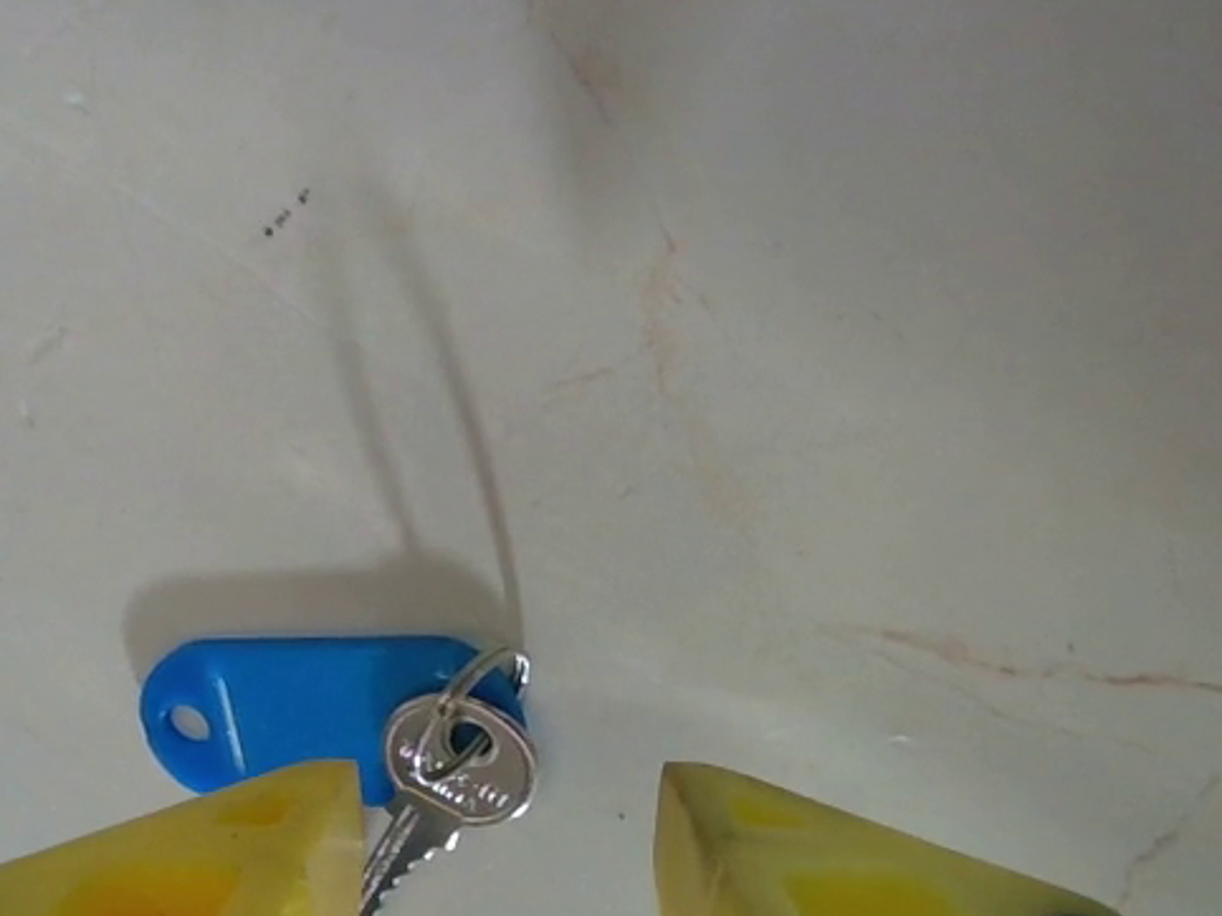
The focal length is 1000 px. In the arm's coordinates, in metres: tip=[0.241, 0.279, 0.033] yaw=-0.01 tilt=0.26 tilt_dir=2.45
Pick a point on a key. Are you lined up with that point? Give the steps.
Key: at (487, 783)
Where the gripper would land: (543, 703)
Gap right in the picture ≈ -0.006 m
Gap up in the picture ≈ -0.009 m
Picture right, in the arm's axes = (cos(yaw), sin(yaw)) = (cos(-0.01), sin(-0.01)) = (1.000, -0.010)
Picture up, in the arm's axes = (-sin(yaw), cos(yaw)) = (0.010, 1.000)
Move = gap right * picture right + gap up * picture up = -0.006 * (1.000, -0.010) + (-0.009) * (0.010, 1.000) = (-0.006, -0.009) m
Goal = tip + move = (0.241, 0.279) + (-0.006, -0.009) = (0.235, 0.270) m
Length of the move = sqrt((-0.006)^2 + (-0.009)^2) = 0.011 m
Lined up (within 0.02 m)? 0.011 < 0.02, so yes
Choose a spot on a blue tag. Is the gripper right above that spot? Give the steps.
Blue tag: at (234, 707)
Where the gripper would land: (543, 703)
Gap right in the picture ≈ -0.038 m
Gap up in the picture ≈ -0.005 m
Picture right, in the arm's axes = (cos(yaw), sin(yaw)) = (cos(-0.01), sin(-0.01)) = (1.000, -0.010)
Picture up, in the arm's axes = (-sin(yaw), cos(yaw)) = (0.010, 1.000)
Move = gap right * picture right + gap up * picture up = -0.038 * (1.000, -0.010) + (-0.005) * (0.010, 1.000) = (-0.038, -0.005) m
Goal = tip + move = (0.241, 0.279) + (-0.038, -0.005) = (0.203, 0.274) m
Length of the move = sqrt((-0.038)^2 + (-0.005)^2) = 0.038 m
Lined up (within 0.02 m)? 0.038 >= 0.02, so no
